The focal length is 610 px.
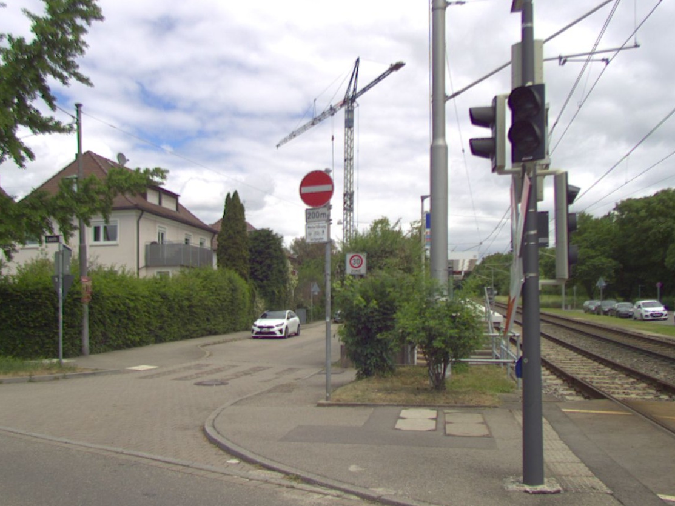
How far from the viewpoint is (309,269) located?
216ft

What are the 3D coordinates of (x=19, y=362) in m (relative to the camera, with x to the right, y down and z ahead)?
(-9.78, 3.23, 17.59)

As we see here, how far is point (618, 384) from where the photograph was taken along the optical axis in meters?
12.2

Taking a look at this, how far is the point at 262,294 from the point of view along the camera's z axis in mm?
39886

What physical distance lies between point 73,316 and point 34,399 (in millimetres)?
8905

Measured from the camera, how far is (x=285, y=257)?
42705 millimetres

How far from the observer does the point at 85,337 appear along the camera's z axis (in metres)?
19.5

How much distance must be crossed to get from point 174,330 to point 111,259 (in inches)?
413

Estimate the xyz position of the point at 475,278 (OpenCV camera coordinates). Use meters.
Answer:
(2.26, 0.42, 10.34)

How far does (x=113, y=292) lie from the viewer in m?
21.5

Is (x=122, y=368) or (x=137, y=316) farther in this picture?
(x=137, y=316)

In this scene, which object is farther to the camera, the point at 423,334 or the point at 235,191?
the point at 235,191

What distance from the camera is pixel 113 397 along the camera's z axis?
11.1 meters

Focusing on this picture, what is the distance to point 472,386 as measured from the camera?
34.0ft

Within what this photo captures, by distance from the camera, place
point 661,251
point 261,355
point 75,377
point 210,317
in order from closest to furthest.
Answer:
1. point 75,377
2. point 261,355
3. point 210,317
4. point 661,251

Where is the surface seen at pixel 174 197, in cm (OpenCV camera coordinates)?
(-1153, -383, 4208)

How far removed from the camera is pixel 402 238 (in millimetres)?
17537

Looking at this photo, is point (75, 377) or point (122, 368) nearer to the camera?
point (75, 377)

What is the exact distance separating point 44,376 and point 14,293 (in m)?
4.81

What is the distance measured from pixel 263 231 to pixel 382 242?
2602 centimetres

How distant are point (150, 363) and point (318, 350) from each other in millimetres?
8365

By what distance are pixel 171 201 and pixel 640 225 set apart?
63806mm

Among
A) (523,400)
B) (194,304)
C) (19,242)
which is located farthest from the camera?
(194,304)
